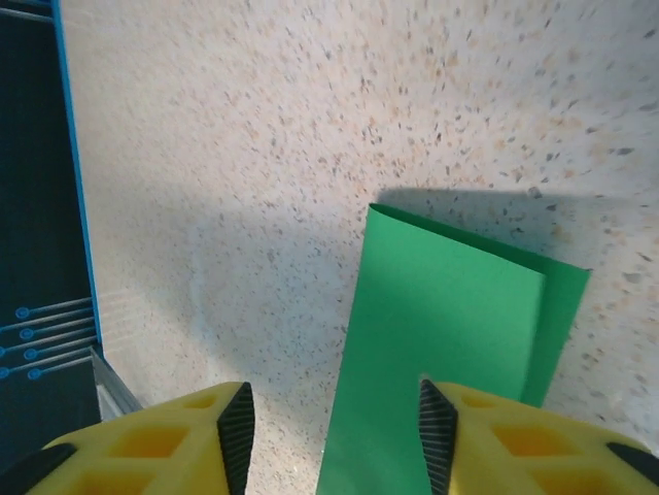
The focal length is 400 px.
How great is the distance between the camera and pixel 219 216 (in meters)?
0.305

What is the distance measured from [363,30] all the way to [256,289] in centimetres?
17.6

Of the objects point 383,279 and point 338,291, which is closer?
point 383,279

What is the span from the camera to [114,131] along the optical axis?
443 millimetres

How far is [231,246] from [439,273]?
0.183m

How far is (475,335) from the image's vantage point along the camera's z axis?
0.152 metres

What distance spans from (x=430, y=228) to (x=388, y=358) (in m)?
0.065

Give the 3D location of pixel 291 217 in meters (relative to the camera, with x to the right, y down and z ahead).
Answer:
(-0.023, -0.021, 0.243)

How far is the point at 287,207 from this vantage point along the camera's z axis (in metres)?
0.244

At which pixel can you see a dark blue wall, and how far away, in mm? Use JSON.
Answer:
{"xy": [30, 206], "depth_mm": 608}

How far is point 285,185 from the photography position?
24.2cm

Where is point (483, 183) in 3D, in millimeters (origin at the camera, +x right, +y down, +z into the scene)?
(59, -26, 155)

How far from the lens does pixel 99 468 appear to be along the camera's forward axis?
0.189 feet

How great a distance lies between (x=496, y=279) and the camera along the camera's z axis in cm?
14.2

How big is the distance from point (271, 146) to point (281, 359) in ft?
0.462

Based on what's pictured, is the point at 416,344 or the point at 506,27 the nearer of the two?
the point at 506,27

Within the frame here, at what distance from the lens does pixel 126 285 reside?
50.4 cm

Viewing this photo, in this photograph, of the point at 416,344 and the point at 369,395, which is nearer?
the point at 416,344
